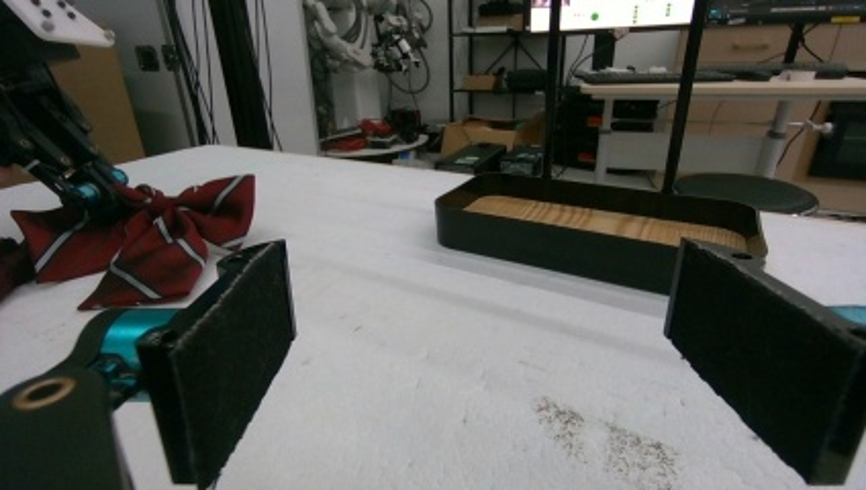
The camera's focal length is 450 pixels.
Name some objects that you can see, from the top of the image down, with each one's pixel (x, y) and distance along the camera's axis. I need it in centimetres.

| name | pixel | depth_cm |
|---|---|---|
| cardboard box | [511, 21] | 282.1 |
| black metal shelf | [513, 45] | 304.2 |
| black keyboard | [824, 70] | 130.7 |
| black keyboard | [589, 76] | 147.0 |
| cardboard box | [470, 82] | 301.0 |
| cardboard box | [472, 129] | 261.9 |
| white desk | [615, 150] | 177.8 |
| round black stool | [768, 194] | 104.8 |
| black wooden tray | [642, 262] | 24.6 |
| white desk | [413, 362] | 20.3 |

